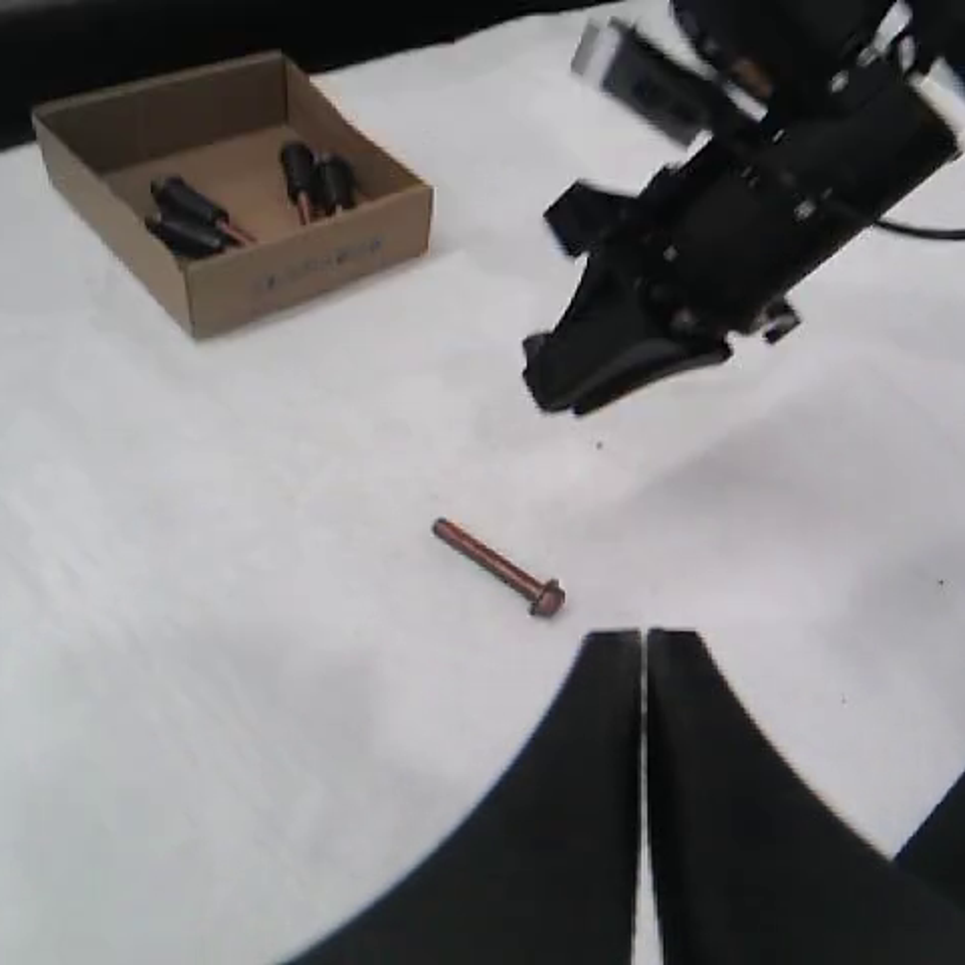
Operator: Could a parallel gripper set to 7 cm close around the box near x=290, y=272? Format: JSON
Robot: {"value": false}
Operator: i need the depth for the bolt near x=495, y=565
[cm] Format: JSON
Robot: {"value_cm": 47.2}
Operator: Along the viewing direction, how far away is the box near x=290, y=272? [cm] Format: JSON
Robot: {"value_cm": 53.5}
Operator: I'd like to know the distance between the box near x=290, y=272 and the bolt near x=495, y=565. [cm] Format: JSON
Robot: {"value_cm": 20.1}
